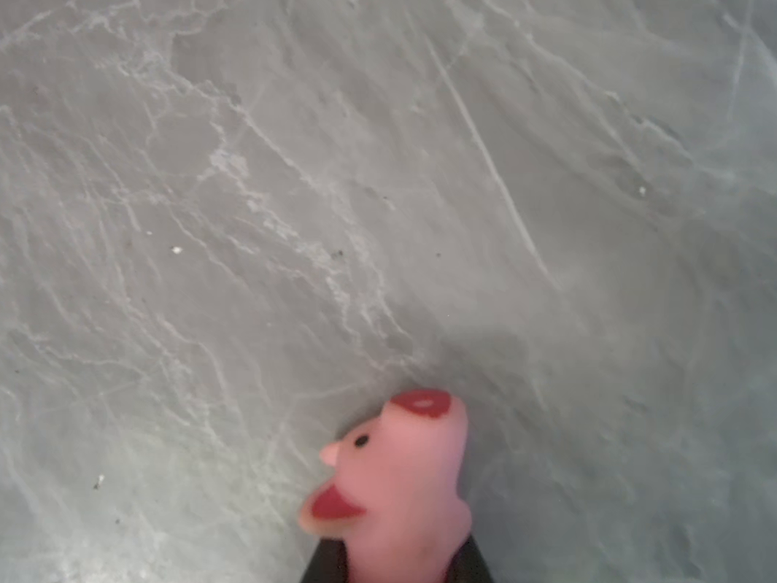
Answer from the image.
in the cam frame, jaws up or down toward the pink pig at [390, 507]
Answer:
Go up to aim at the pink pig at [390, 507].
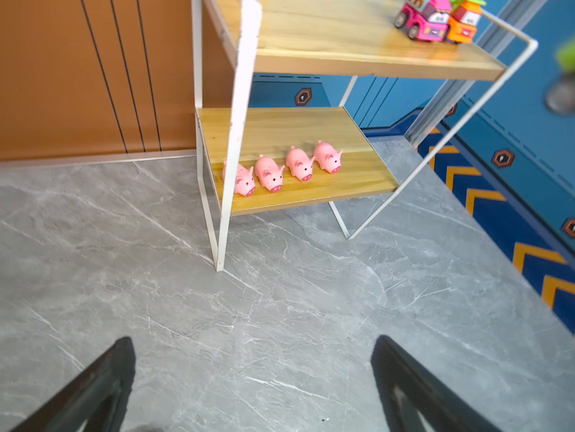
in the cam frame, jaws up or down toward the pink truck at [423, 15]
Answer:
Go up to aim at the pink truck at [423, 15].
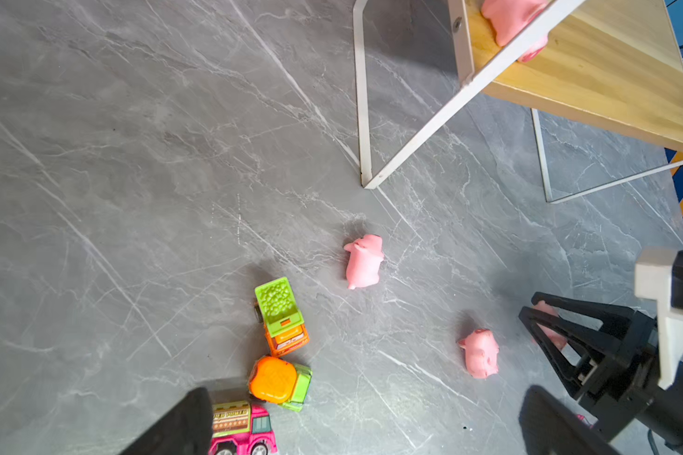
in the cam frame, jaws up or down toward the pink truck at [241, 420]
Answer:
Go down to aim at the pink truck at [241, 420].
